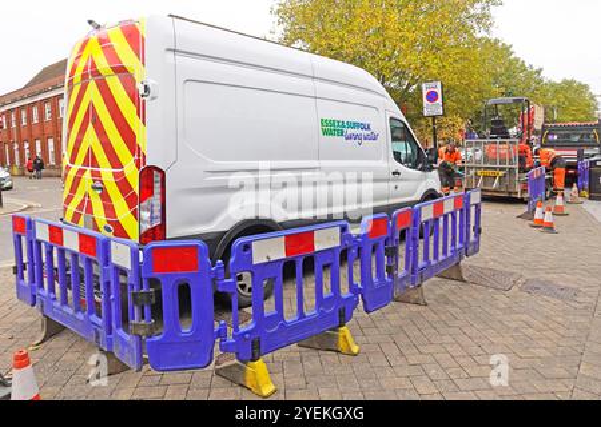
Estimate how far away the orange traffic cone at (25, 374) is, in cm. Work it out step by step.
Edges: (24, 349), (24, 400)
Physical span ≈ 28.6 cm
Span in pixels = 400 − 349 = 51 px
Focal length ≈ 450 px
Distance from the camera = focal length × physical span / span in pixels = 450 × 28.6 / 51 = 252.4 cm
